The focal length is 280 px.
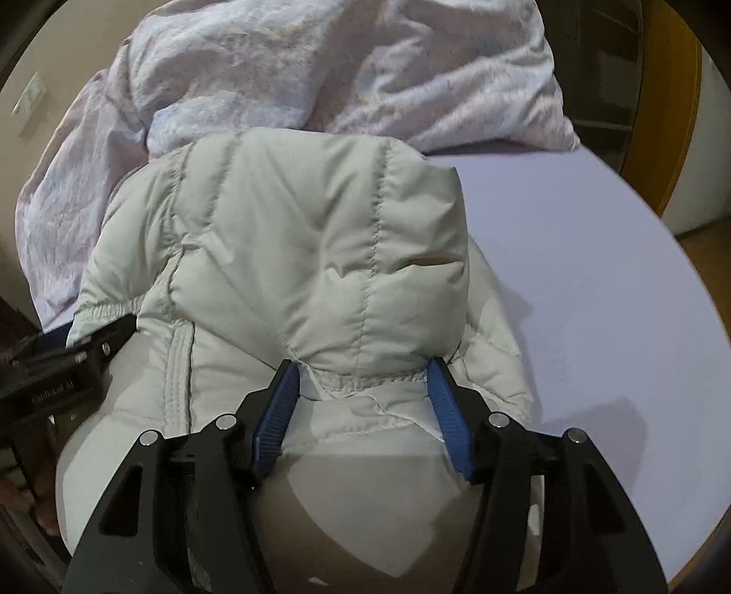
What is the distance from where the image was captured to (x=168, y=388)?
10.5cm

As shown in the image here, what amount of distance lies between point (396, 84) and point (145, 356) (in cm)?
31.6

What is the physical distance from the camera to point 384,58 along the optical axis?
0.21 m

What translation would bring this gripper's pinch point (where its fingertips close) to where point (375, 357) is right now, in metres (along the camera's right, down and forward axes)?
(0.003, -0.013, -0.025)

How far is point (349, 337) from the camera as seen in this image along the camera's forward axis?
104 mm

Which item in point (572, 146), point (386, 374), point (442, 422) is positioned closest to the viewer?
point (442, 422)

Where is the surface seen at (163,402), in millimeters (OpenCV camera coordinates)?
(-94, 50, 100)

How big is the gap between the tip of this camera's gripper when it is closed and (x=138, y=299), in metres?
0.14

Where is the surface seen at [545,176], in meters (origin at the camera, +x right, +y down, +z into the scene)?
(0.195, -0.128, 0.237)

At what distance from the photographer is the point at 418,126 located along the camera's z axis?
255mm

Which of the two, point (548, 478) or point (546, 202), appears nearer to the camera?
point (548, 478)

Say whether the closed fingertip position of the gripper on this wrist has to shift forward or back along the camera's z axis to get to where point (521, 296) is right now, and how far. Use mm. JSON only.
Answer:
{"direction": "forward", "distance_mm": 39}

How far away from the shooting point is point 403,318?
101 mm

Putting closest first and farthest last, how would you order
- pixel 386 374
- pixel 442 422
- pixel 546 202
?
pixel 442 422
pixel 386 374
pixel 546 202

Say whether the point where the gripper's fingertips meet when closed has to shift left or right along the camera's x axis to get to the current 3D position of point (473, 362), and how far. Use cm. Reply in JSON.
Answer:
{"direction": "right", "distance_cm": 4.5}

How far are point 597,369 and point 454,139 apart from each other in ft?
0.85

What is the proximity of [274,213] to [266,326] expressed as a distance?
48 millimetres

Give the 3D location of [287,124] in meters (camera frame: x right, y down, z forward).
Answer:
(-0.082, -0.184, 0.256)

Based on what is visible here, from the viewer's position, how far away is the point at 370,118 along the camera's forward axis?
0.25 metres

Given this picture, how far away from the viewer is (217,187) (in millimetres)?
120

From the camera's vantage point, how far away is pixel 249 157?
115 mm

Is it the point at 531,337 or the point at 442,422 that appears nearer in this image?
the point at 442,422

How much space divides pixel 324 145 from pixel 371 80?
210mm

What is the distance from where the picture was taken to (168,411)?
0.320 ft

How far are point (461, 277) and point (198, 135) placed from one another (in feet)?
1.08

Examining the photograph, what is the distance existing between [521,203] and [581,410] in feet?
0.60

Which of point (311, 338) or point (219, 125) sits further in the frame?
point (219, 125)
